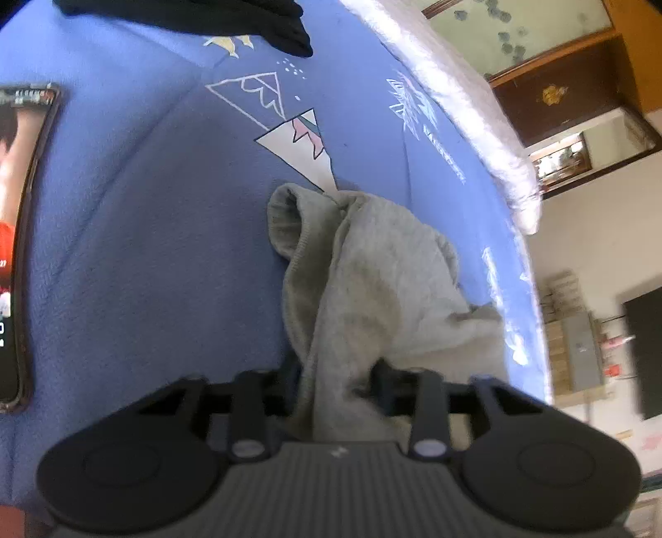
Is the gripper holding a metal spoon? No, no spoon there.
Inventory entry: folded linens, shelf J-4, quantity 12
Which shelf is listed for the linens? Shelf J-4
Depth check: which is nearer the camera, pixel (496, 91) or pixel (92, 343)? pixel (92, 343)
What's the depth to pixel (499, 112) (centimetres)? 107.8 cm
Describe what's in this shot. A black gripper is at a crumpled grey cloth on a blue printed bedsheet, with a phone at the left edge, a black cloth at the top and a room in the background.
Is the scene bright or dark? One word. Bright
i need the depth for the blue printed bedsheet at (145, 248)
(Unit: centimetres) 11.9 cm
